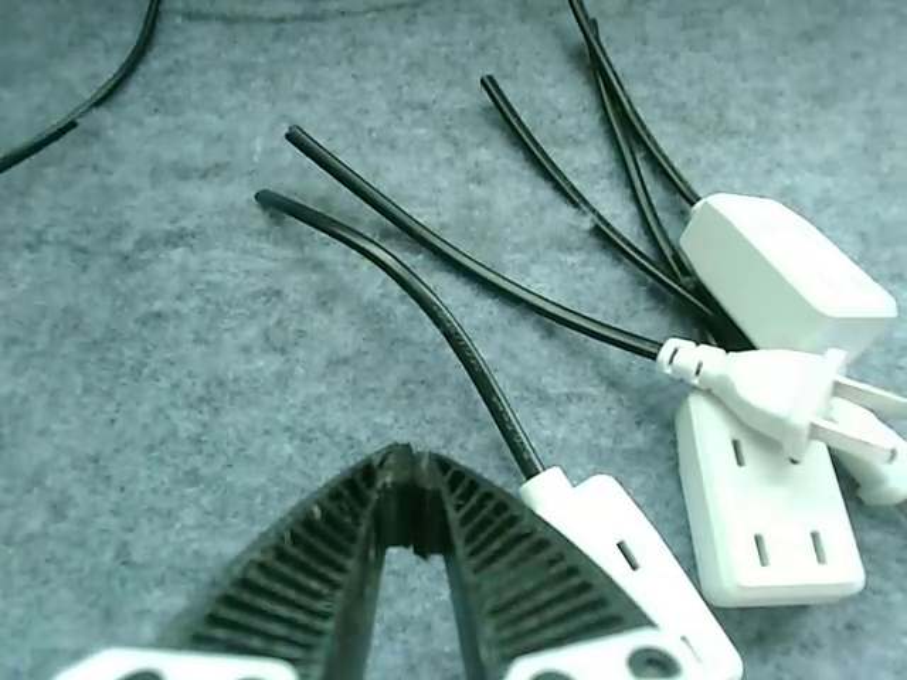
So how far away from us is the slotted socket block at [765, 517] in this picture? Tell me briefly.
14.4 cm from the camera.

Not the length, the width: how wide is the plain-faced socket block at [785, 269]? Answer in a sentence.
I'd estimate 3.4 cm.

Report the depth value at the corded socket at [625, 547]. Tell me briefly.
14.4 cm, roughly.

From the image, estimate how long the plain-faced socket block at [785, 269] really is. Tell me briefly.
6.0 cm or so.

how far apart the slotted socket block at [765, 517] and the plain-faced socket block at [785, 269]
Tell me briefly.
Approximately 5.9 cm.

